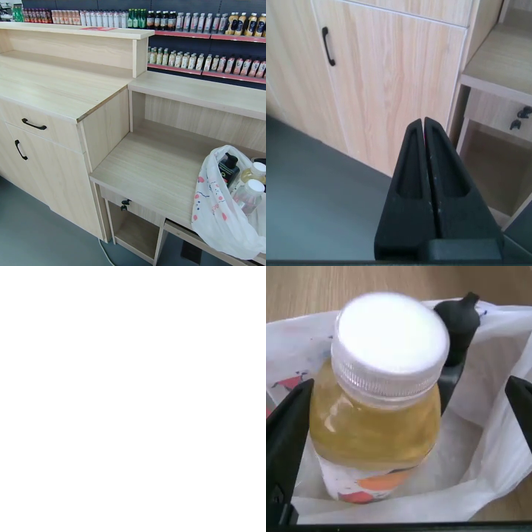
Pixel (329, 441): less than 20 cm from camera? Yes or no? Yes.
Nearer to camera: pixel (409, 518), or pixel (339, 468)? Pixel (339, 468).
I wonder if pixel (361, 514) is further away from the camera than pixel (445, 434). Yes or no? No.
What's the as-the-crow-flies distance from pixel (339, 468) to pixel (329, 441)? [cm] 2.6 cm.
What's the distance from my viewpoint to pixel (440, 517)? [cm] 17.8 cm.
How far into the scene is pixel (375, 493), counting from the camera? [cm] 17.2 cm.
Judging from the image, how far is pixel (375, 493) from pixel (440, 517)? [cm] 5.2 cm.
